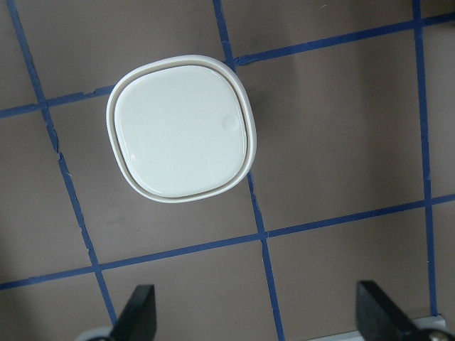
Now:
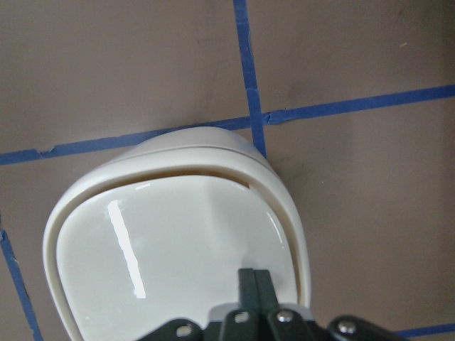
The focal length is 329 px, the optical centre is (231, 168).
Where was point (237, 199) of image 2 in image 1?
[210, 77]
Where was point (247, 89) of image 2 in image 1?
[222, 41]
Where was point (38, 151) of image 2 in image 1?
[84, 93]
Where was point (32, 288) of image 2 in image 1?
[81, 195]
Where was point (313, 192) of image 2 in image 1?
[273, 113]
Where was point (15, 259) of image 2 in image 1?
[68, 173]
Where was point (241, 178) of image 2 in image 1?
[212, 67]
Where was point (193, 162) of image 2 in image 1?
[186, 58]
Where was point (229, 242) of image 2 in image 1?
[208, 102]
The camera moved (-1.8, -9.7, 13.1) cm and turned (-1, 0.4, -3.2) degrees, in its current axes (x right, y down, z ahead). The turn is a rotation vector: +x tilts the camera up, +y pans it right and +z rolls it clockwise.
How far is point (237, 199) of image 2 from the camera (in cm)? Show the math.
Same point in image 1: (210, 77)
Lens distortion: small
With the camera's turn undone = (210, 77) rotated by (1, -0.4, 3.2) degrees = (213, 70)
Parallax in y = 70 − 199 = -129 px
Pixels from centre = 70 − 168 = -98 px
Depth = (focal length × move down − pixels from centre × move ahead) ÷ parallax = (329 × (-9.7) − (-98) × 13.1) ÷ (-129) = (-3191.3 − (-1283.8)) ÷ (-129) = -1907.5 ÷ (-129) = 14.8 cm
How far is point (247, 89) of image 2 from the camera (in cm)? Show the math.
Same point in image 1: (222, 41)
Lens distortion: small
With the camera's turn undone = (222, 41) rotated by (1, -0.4, 3.2) degrees = (227, 34)
Parallax in y = 34 − 89 = -55 px
Pixels from centre = 34 − 168 = -134 px
Depth = (focal length × move down − pixels from centre × move ahead) ÷ parallax = (329 × (-9.7) − (-134) × 13.1) ÷ (-55) = (-3191.3 − (-1755.4)) ÷ (-55) = -1435.9 ÷ (-55) = 26.1 cm
